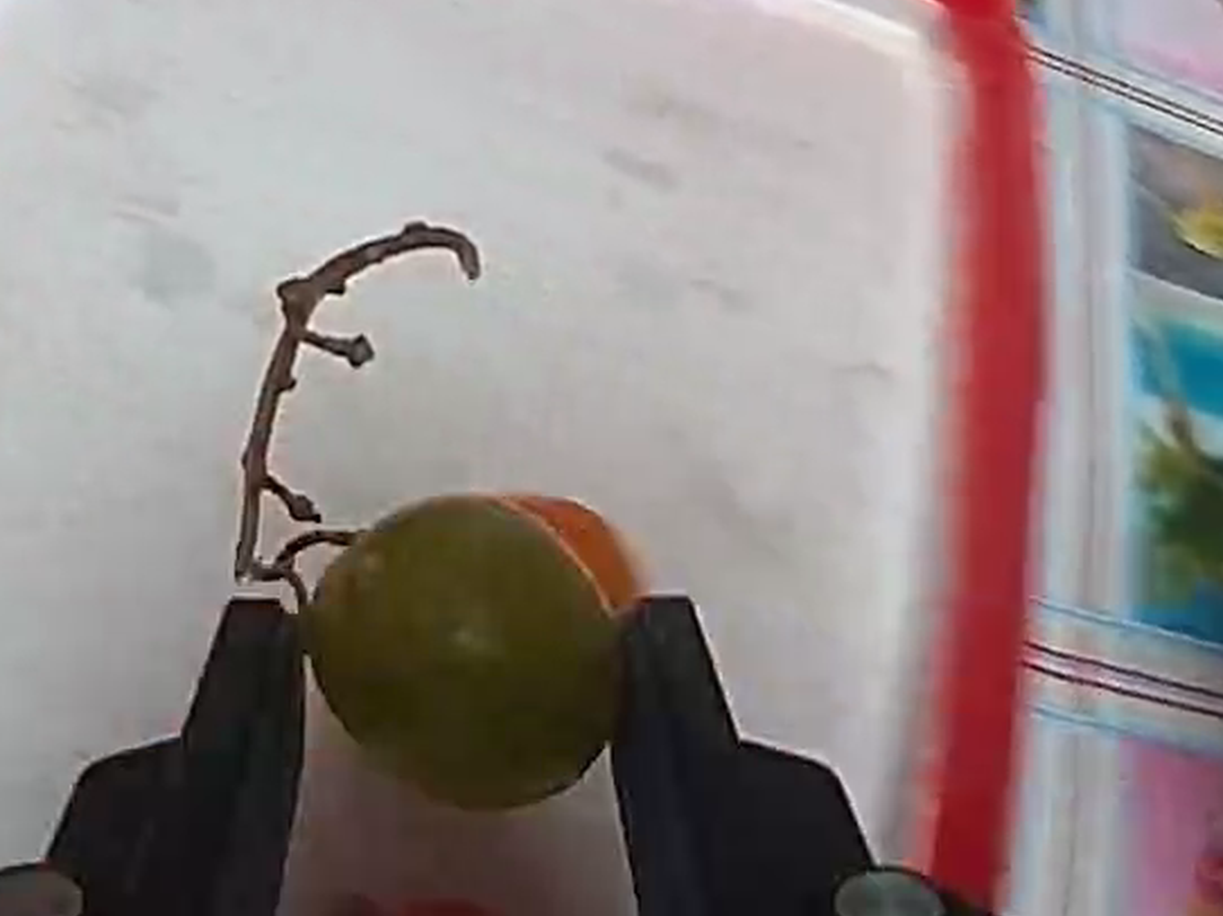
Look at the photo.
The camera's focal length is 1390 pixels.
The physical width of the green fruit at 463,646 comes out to 2.3 cm.
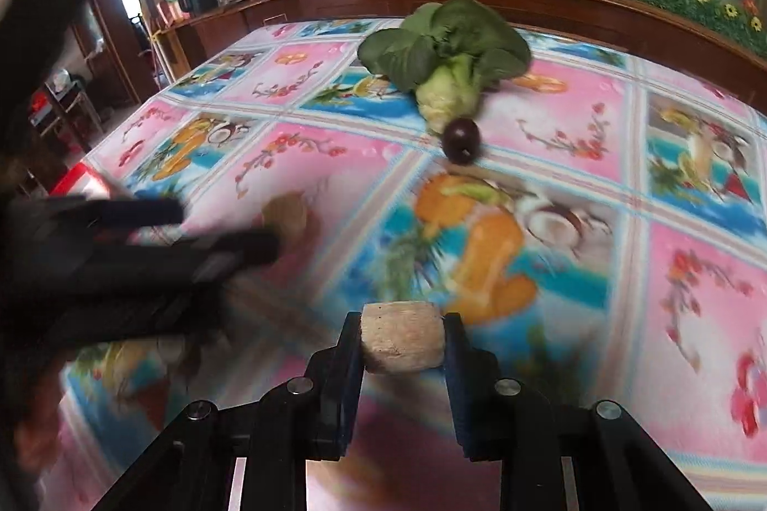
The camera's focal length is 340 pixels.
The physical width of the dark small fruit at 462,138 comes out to 2.3 cm.
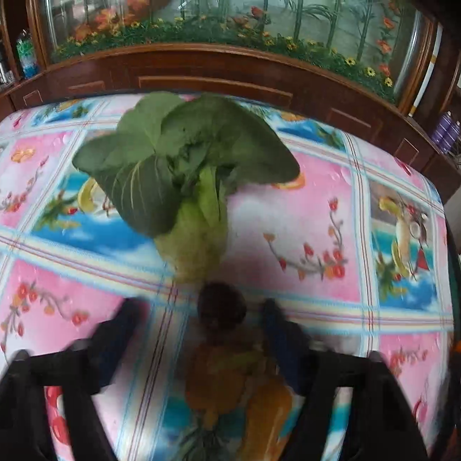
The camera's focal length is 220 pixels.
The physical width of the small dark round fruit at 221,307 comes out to 2.4 cm.
